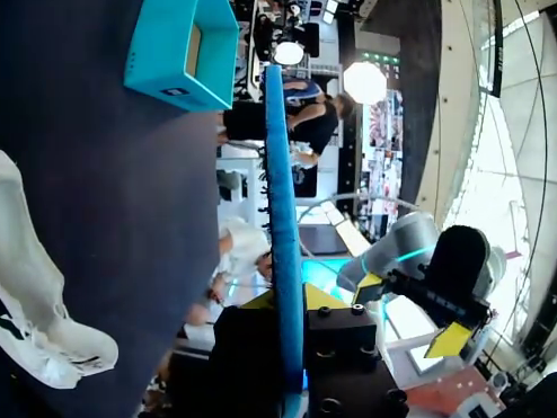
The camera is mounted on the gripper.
How far does the camera sit from point (353, 32)? Answer in m. Roughly is fine.
5.7 metres.
Given point (404, 167) and point (472, 305), return the one closer to the camera.
Point (472, 305).
Looking at this photo, would you say point (220, 32) is nearer to the camera than point (111, 144)? (yes/no)
No.
Distance from point (111, 144) to point (220, 32)? Answer in m. Roughly is fine.
0.6 metres.
Depth reading at point (405, 361)? Answer in m. Roughly is fine.
2.3 metres.
